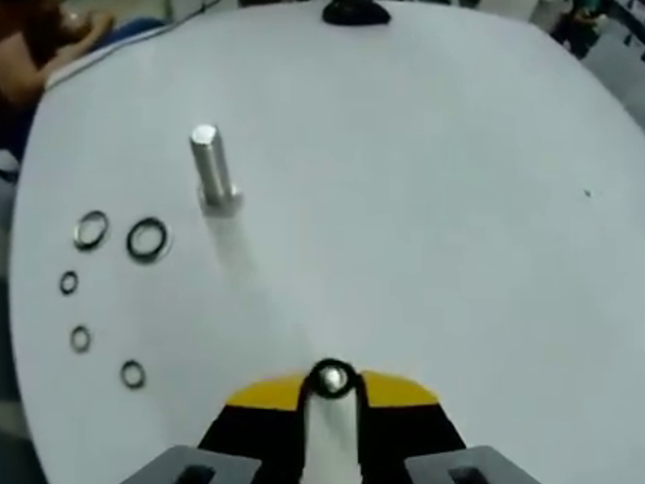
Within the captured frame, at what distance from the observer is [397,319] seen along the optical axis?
0.194 metres

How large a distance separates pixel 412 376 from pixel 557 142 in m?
0.359

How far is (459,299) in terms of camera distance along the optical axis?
8.07 inches

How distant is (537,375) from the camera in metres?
0.183

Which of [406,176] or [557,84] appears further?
[557,84]

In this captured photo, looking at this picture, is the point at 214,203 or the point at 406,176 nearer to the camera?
the point at 214,203

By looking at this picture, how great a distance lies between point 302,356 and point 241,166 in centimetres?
14.8

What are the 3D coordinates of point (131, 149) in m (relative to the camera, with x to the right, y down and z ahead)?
(-0.167, -0.080, 0.235)

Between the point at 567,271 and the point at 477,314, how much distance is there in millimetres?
122

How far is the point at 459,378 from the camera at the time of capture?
0.179m

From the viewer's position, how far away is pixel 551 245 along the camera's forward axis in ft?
0.782

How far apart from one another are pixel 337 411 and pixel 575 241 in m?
0.275

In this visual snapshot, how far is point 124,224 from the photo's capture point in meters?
0.202

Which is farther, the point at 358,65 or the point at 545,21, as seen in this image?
the point at 545,21

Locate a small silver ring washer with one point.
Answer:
[331,379]

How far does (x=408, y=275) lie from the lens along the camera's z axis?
0.209m

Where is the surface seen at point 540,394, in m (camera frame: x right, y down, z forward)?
(0.161, 0.114, 0.176)

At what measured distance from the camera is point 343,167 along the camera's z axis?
0.811 feet
